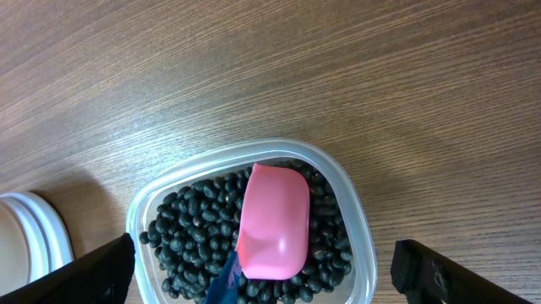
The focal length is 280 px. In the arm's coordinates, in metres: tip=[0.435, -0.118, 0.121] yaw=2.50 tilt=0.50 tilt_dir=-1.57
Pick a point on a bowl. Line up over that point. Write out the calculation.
Bowl: pixel (230, 159)
Where the gripper would land: (308, 203)
Gap right in the picture ≈ -0.047 m
Gap up in the picture ≈ 0.027 m
Picture right, in the arm's axes = (cos(yaw), sin(yaw)) = (cos(2.50), sin(2.50)) = (-0.801, 0.598)
Picture up, in the arm's axes = (-sin(yaw), cos(yaw)) = (-0.598, -0.801)
Move = gap right · picture right + gap up · picture up = -0.047 · (-0.801, 0.598) + 0.027 · (-0.598, -0.801) = (0.022, -0.050) m
Target = tip + move = (0.435, -0.118) + (0.022, -0.050) = (0.457, -0.168) m
Distance to move = √(0.022² + (-0.050)²) = 0.055 m
Already lined up (within 0.02 m)? 0.055 ≥ 0.02, so no
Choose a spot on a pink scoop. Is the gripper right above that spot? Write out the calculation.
Pink scoop: pixel (273, 233)
Where the gripper would land: (308, 203)
Gap right in the picture ≈ -0.016 m
Gap up in the picture ≈ -0.015 m
Picture right, in the arm's axes = (cos(yaw), sin(yaw)) = (cos(2.50), sin(2.50)) = (-0.801, 0.598)
Picture up, in the arm's axes = (-sin(yaw), cos(yaw)) = (-0.598, -0.801)
Move = gap right · picture right + gap up · picture up = -0.016 · (-0.801, 0.598) + (-0.015) · (-0.598, -0.801) = (0.022, 0.002) m
Target = tip + move = (0.435, -0.118) + (0.022, 0.002) = (0.457, -0.116) m
Distance to move = √(0.022² + 0.002²) = 0.022 m
Lined up (within 0.02 m)? 0.022 ≥ 0.02, so no
